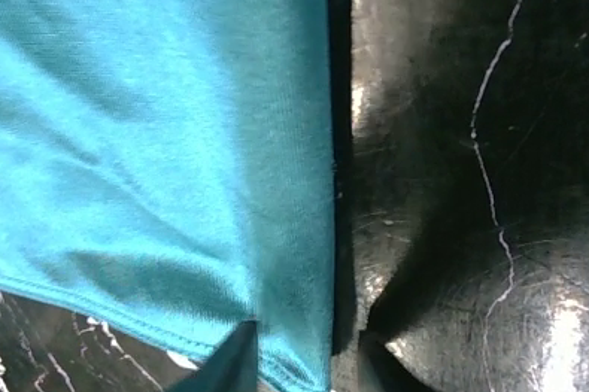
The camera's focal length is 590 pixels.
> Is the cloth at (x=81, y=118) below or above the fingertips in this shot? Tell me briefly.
The cloth at (x=81, y=118) appears above the fingertips in the shot.
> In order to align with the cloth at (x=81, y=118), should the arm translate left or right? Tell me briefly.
Confirmed: left.
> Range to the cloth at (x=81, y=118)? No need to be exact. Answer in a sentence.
The cloth at (x=81, y=118) sits about 0.14 m away.
